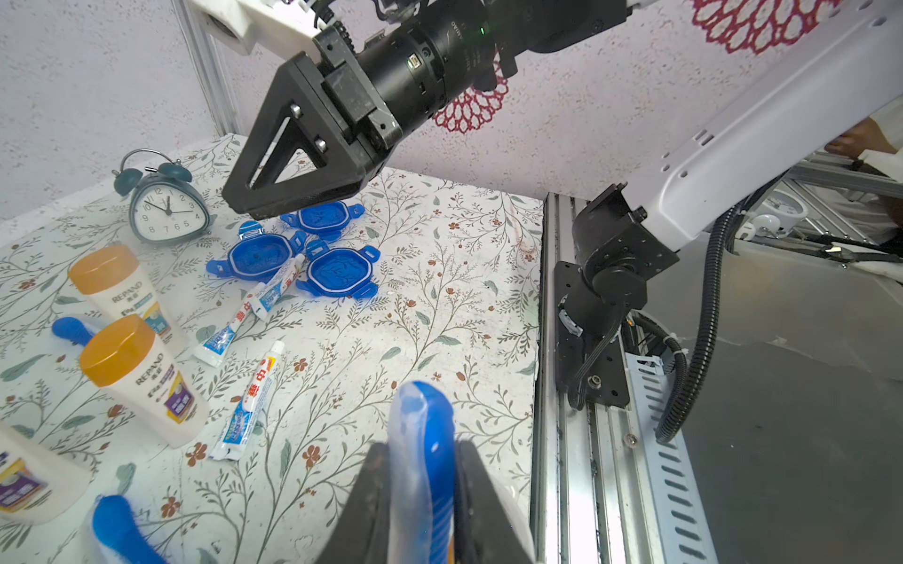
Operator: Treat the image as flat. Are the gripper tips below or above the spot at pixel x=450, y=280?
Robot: below
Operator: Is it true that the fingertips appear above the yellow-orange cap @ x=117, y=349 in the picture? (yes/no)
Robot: no
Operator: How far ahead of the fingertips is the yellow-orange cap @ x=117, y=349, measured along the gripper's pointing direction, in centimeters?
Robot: about 9.7 cm
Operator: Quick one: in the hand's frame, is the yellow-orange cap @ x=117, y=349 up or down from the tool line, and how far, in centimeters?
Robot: down: 3.9 cm
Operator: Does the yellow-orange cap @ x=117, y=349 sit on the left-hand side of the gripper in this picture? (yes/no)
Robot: yes
